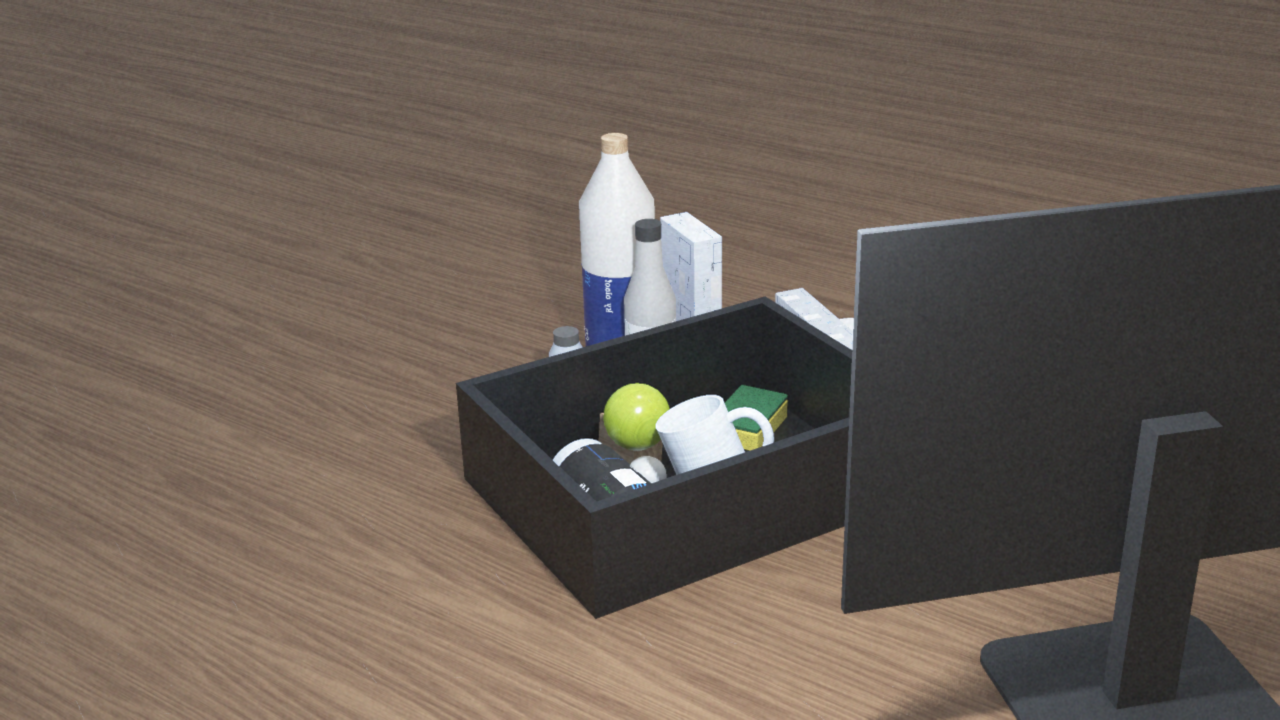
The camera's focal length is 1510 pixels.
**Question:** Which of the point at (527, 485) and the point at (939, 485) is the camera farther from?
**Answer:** point at (527, 485)

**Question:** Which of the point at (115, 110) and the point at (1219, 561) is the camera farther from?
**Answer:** point at (115, 110)

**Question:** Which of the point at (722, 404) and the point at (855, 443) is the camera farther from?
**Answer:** point at (722, 404)

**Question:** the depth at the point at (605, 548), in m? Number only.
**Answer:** 1.40

